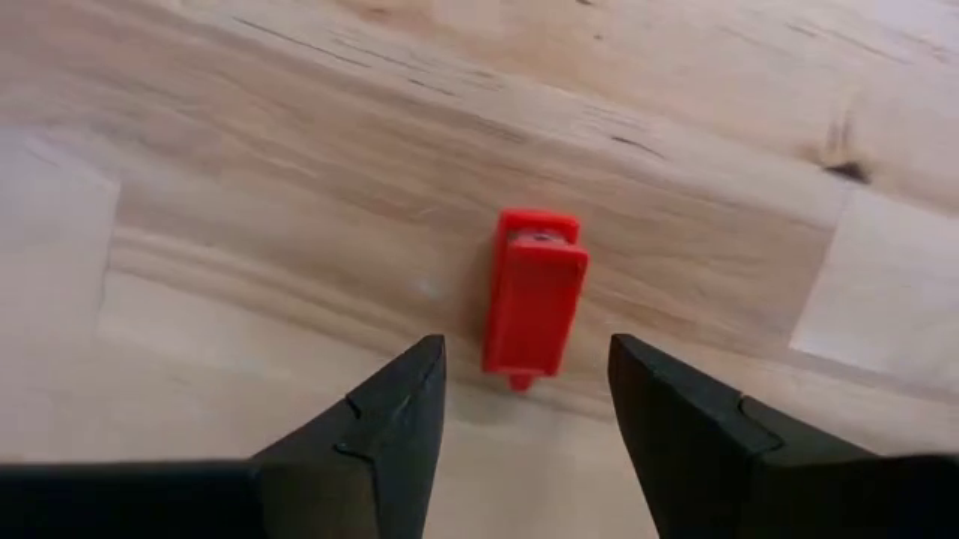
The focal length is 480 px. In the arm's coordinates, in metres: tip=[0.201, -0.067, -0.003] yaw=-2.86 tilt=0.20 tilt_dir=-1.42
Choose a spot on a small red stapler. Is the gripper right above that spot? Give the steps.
Small red stapler: at (532, 292)
Spot straight below the gripper: (533, 339)
Gap right in the picture ≈ -0.001 m
Gap up in the picture ≈ 0.012 m
Picture right, in the arm's axes = (cos(yaw), sin(yaw)) = (cos(-2.86), sin(-2.86)) = (-0.961, -0.278)
Picture up, in the arm's axes = (-sin(yaw), cos(yaw)) = (0.278, -0.961)
Move = gap right * picture right + gap up * picture up = -0.001 * (-0.961, -0.278) + 0.012 * (0.278, -0.961) = (0.004, -0.011) m
New position = tip + move = (0.201, -0.067) + (0.004, -0.011) = (0.205, -0.078) m
Distance to move = sqrt(0.004^2 + (-0.011)^2) = 0.012 m
Lined up (within 0.02 m)? 0.012 < 0.02, so yes
